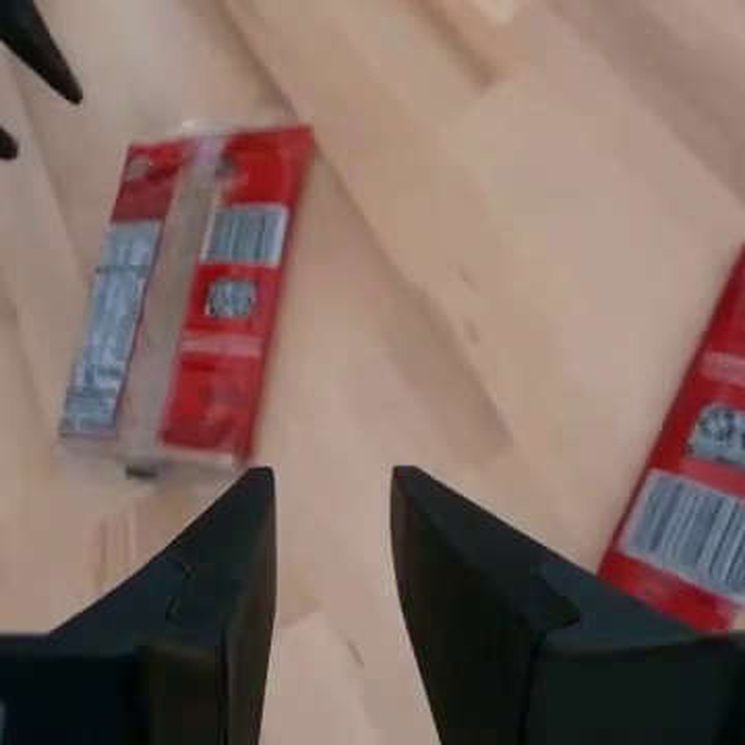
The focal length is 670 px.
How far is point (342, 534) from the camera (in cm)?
25.9
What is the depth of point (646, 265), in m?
0.24
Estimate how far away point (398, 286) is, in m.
0.28
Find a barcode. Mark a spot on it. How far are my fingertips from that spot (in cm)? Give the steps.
Where the fingertips would meet: pixel (340, 492), depth: about 10.9 cm
Barcode: pixel (698, 534), depth: about 20.0 cm
Ahead = object depth - fingertip depth = 20.0 - 10.9 = 9.1 cm
Right of the fingertips: about 11.7 cm
Down from the fingertips: about 2.9 cm
Distance = sqrt(ahead^2 + right^2 + down^2) = sqrt(9.1^2 + 11.7^2 + 2.9^2) = 15.1 cm
